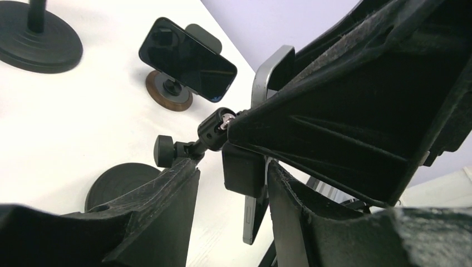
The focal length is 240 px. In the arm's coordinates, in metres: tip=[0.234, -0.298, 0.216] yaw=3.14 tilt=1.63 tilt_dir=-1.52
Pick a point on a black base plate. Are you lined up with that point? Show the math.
Black base plate: at (128, 175)
Going straight down, the gripper lands at: (231, 162)
Error right in the picture ≈ -0.020 m
Error up in the picture ≈ 0.083 m (measured in the arm's xy plane; from this camera angle, the point appears below the landing spot)
Picture right, in the arm's axes = (cos(yaw), sin(yaw)) = (cos(3.14), sin(3.14)) = (-1.000, 0.002)
Picture up, in the arm's axes = (-sin(yaw), cos(yaw)) = (-0.002, -1.000)
Move = error right × picture right + error up × picture up = -0.020 × (-1.000, 0.002) + 0.083 × (-0.002, -1.000) = (0.020, -0.083) m
Goal = tip + move = (0.234, -0.298) + (0.020, -0.083) = (0.254, -0.381) m
Length of the move = √(0.020² + (-0.083)²) = 0.085 m
Lined up (within 0.02 m)? 0.085 ≥ 0.02, so no
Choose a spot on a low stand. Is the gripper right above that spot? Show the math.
Low stand: at (42, 49)
Going straight down, the gripper lands at: (231, 162)
Error right in the picture ≈ -0.181 m
Error up in the picture ≈ 0.204 m
Picture right, in the arm's axes = (cos(yaw), sin(yaw)) = (cos(3.14), sin(3.14)) = (-1.000, 0.002)
Picture up, in the arm's axes = (-sin(yaw), cos(yaw)) = (-0.002, -1.000)
Move = error right × picture right + error up × picture up = -0.181 × (-1.000, 0.002) + 0.204 × (-0.002, -1.000) = (0.181, -0.204) m
Goal = tip + move = (0.234, -0.298) + (0.181, -0.204) = (0.415, -0.502) m
Length of the move = √(0.181² + (-0.204)²) = 0.273 m
Lined up (within 0.02 m)? 0.273 ≥ 0.02, so no
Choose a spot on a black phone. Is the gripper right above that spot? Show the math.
Black phone: at (172, 52)
Going straight down, the gripper lands at: (231, 162)
Error right in the picture ≈ -0.040 m
Error up in the picture ≈ 0.260 m
Picture right, in the arm's axes = (cos(yaw), sin(yaw)) = (cos(3.14), sin(3.14)) = (-1.000, 0.002)
Picture up, in the arm's axes = (-sin(yaw), cos(yaw)) = (-0.002, -1.000)
Move = error right × picture right + error up × picture up = -0.040 × (-1.000, 0.002) + 0.260 × (-0.002, -1.000) = (0.039, -0.260) m
Goal = tip + move = (0.234, -0.298) + (0.039, -0.260) = (0.273, -0.558) m
Length of the move = √(0.039² + (-0.260)²) = 0.263 m
Lined up (within 0.02 m)? 0.263 ≥ 0.02, so no
